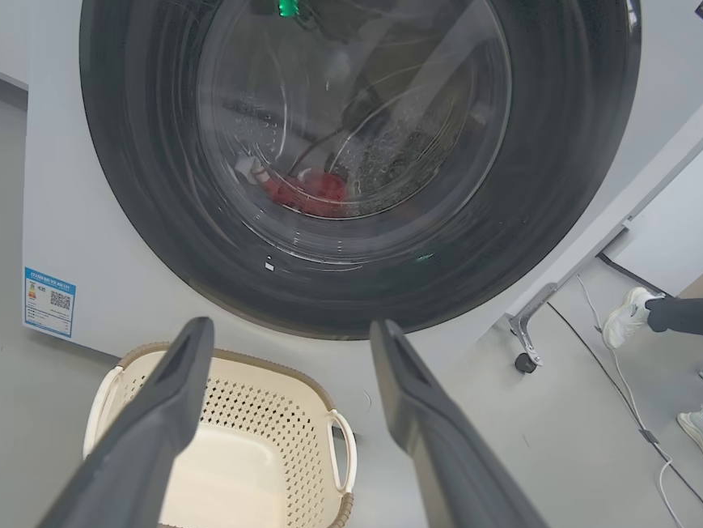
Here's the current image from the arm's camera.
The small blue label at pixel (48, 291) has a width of 2.6in.
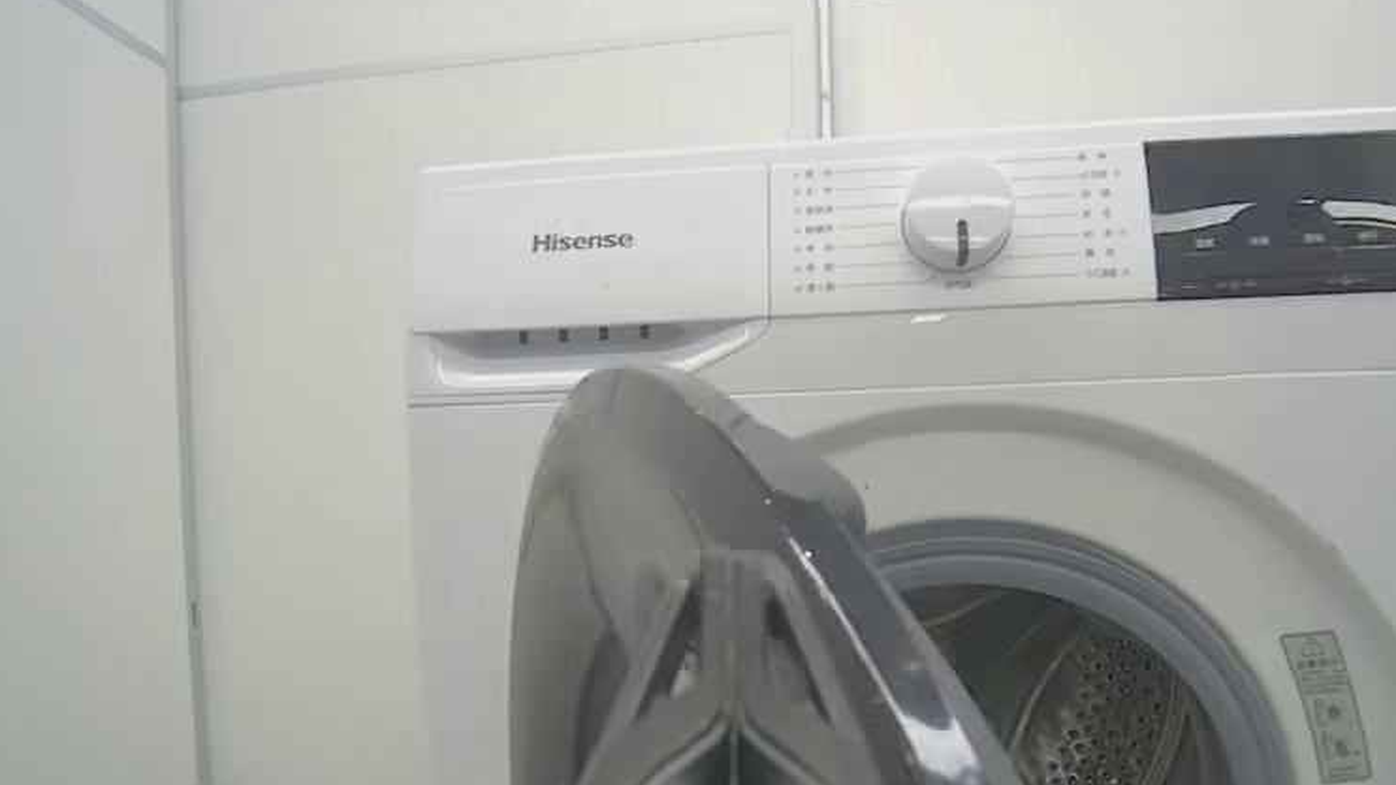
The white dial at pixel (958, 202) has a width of 1.8in.
